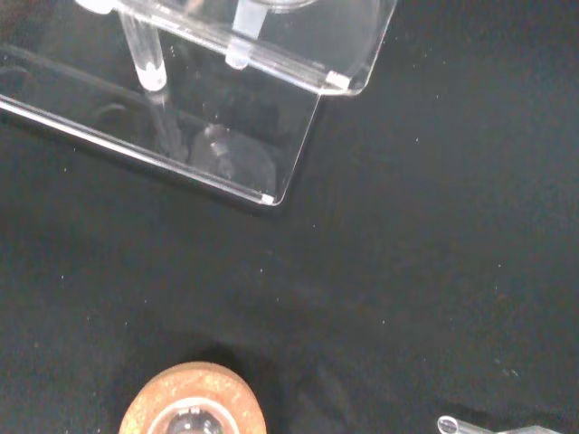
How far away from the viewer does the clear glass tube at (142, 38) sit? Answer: 27.4 centimetres.
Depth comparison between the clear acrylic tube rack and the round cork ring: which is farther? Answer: The clear acrylic tube rack.
